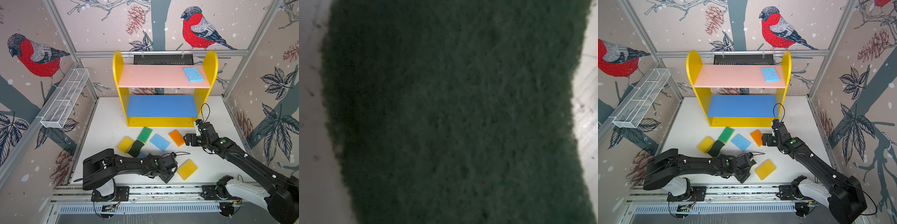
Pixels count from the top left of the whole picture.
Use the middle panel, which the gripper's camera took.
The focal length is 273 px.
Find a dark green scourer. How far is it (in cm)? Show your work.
Pixel: (459, 118)
Edges: (340, 172), (581, 165)
Span in pixels = √((581 - 340)² + (172 - 165)²) = 241 px
Real span ≈ 6.4 cm
Distance from the camera = focal length × real span / span in pixels = 273 × 6.4 / 241 = 7.2 cm
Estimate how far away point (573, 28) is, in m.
0.070
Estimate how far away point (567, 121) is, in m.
0.071
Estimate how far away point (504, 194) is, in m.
0.072
